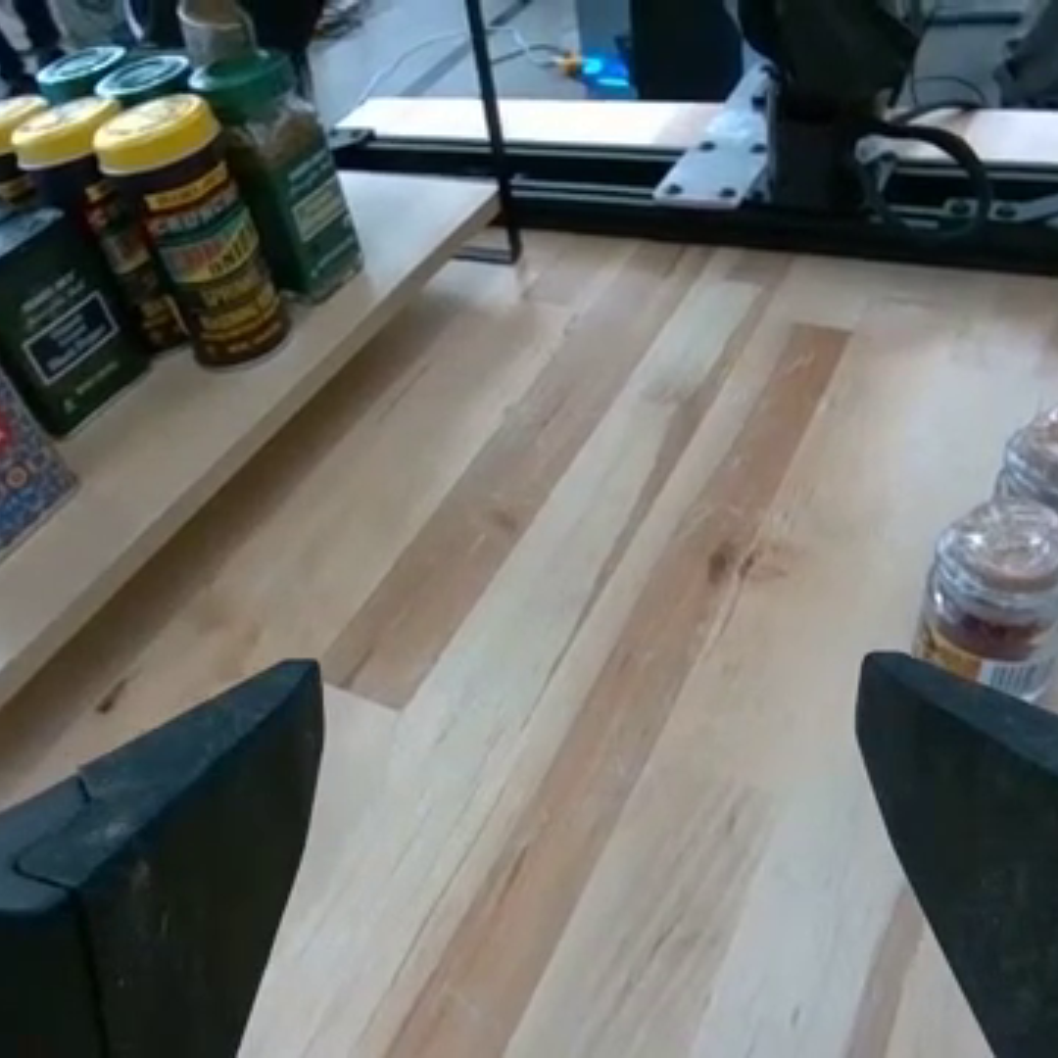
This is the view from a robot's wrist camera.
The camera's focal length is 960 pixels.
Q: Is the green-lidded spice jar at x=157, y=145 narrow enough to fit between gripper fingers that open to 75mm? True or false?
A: True.
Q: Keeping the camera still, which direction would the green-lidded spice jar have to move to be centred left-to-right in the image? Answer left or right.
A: Right.
